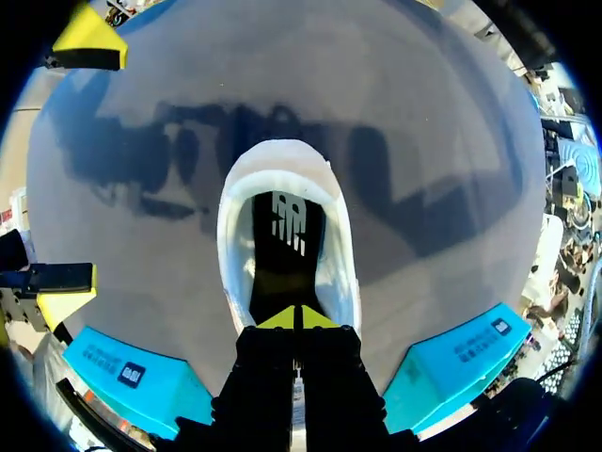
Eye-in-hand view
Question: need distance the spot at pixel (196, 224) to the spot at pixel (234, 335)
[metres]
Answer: ~0.161 metres

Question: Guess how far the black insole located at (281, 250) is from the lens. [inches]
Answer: ~6.6 inches

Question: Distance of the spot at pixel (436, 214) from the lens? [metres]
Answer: ~0.211 metres

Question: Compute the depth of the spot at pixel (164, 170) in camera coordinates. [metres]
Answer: ~0.174 metres

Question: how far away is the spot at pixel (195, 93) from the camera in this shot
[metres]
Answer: ~0.154 metres

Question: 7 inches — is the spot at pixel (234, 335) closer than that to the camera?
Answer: Nope

